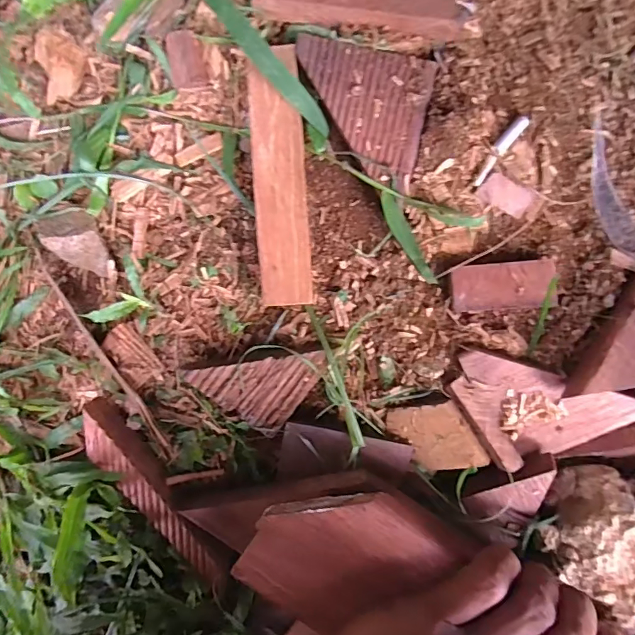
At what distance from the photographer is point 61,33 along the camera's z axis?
292 millimetres

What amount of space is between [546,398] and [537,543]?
0.090m

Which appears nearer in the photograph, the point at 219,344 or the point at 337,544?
the point at 337,544

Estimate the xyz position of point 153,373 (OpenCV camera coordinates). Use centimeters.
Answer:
(-10.8, 3.6, 29.6)

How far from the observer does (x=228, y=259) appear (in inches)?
11.84

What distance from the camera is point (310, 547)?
257 millimetres

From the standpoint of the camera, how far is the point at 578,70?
0.309 metres

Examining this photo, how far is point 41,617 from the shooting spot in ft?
1.025

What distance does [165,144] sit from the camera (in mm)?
302

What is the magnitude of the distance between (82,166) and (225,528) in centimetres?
24.2

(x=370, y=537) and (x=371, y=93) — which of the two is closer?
(x=370, y=537)

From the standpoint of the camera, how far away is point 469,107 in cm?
28.4

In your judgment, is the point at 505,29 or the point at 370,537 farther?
the point at 505,29

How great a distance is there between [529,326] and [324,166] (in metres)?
0.176

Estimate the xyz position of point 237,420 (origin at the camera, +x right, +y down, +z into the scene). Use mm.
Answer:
(-51, 65, 286)

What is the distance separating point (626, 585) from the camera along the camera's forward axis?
269 mm

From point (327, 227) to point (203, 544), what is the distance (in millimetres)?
225

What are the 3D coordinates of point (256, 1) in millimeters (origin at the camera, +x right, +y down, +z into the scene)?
(-37, -189, 271)

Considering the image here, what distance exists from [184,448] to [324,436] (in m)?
0.095

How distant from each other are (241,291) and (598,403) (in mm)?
240

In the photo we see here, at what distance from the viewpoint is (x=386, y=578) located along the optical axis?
250 mm
